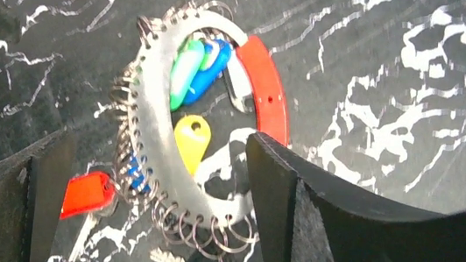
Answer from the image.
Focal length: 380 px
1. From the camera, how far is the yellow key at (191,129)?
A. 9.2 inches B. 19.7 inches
A
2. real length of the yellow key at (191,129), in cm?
2.8 centimetres
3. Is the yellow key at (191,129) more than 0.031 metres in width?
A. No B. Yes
A
